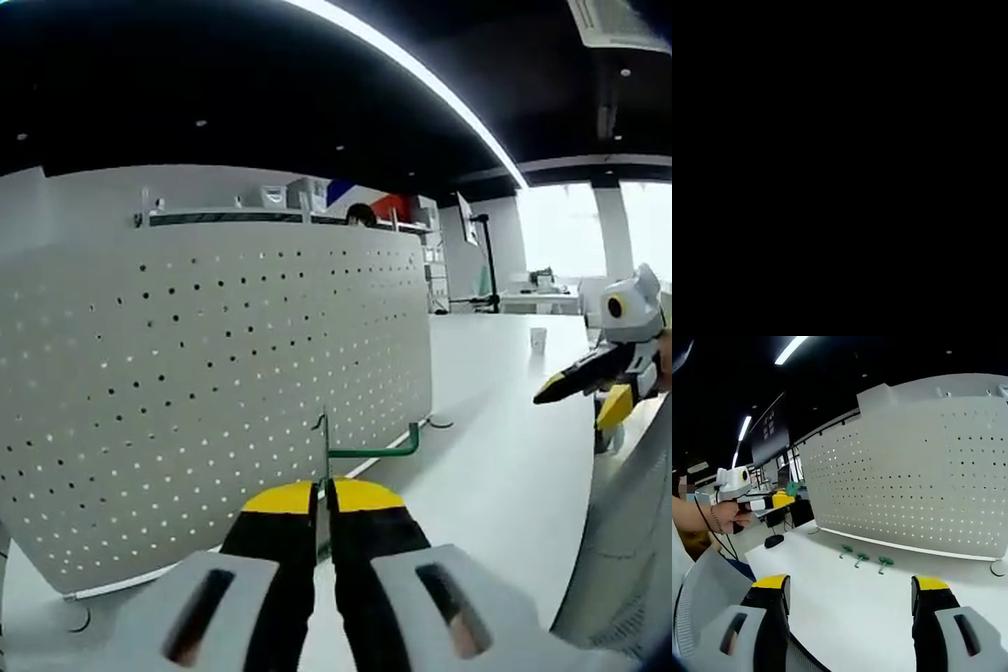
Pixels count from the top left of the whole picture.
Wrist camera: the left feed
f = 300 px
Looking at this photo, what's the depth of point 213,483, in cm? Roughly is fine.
27
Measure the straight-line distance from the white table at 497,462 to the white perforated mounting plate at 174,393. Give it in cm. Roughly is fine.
46
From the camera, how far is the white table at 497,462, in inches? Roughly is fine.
15
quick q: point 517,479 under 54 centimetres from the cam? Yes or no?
yes
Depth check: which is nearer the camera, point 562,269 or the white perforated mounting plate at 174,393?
white perforated mounting plate at 174,393
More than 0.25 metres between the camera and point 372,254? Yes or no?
yes
